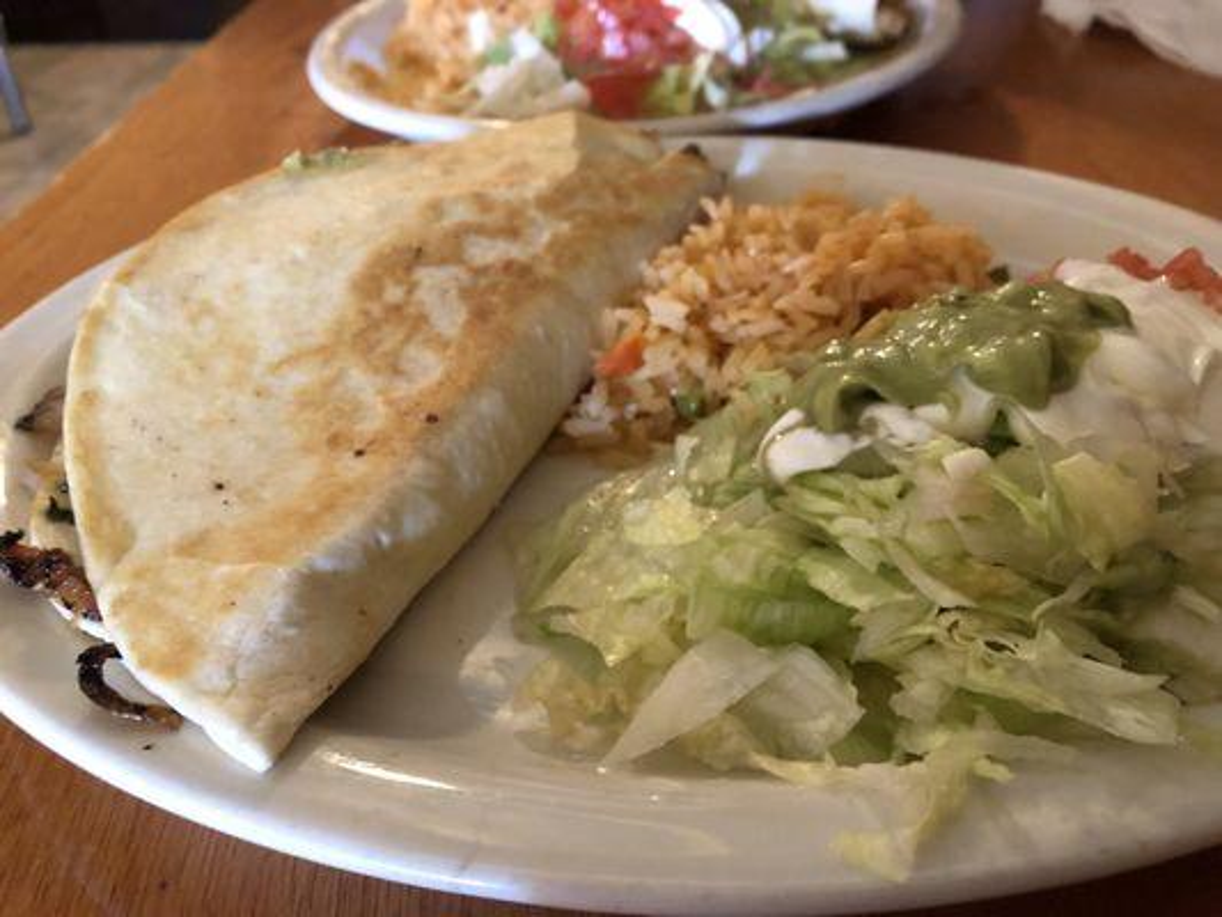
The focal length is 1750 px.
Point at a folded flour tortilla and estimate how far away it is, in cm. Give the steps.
Location: (340, 395)
Endpoints: (111, 638), (597, 124)
Size in the image = sqrt((597 - 111)**2 + (638 - 124)**2) = 707 px
Physical size ~ 18.0 cm
Depth = focal length * physical size / size in the image = 1750 * 18.0 / 707 = 44.6 cm
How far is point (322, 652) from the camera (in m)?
0.392
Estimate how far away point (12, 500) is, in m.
0.430
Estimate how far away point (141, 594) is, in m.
0.391
